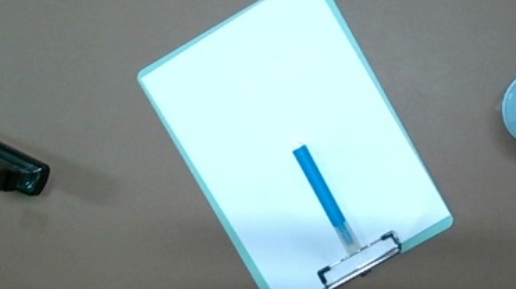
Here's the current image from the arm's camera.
width of the clipboard at <277, 84>? -> Approximately 22.0 centimetres
How far is the blue marker at <302, 153> from where the picture was taken? -> Approximately 56.8 centimetres
What distance is the clipboard at <277, 84> from the camera at? -> Approximately 57.4 centimetres
